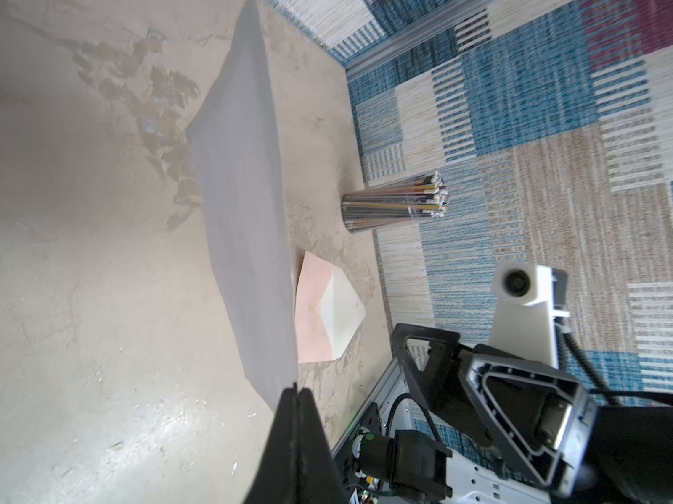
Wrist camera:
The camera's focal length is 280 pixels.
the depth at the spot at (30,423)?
0.167 m
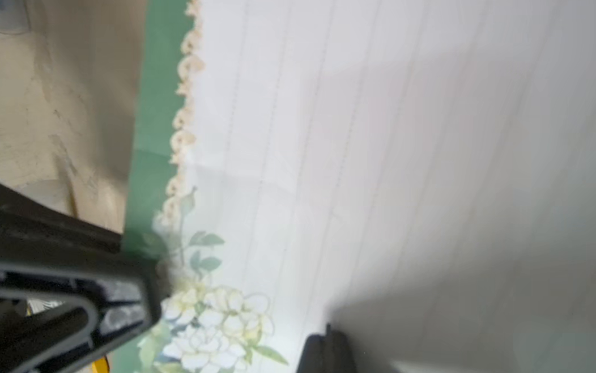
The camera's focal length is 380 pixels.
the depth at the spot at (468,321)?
0.072 m
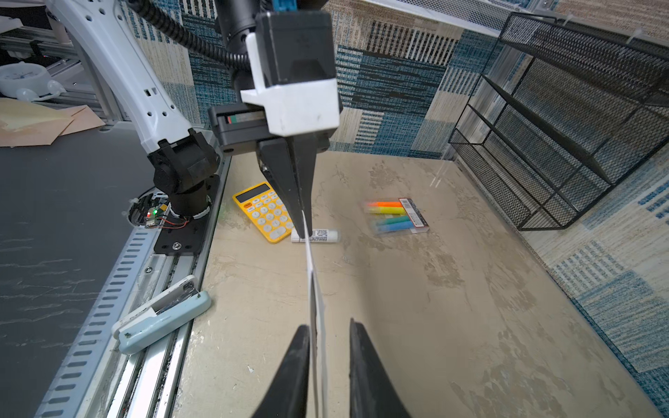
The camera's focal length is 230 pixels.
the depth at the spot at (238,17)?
0.183 m
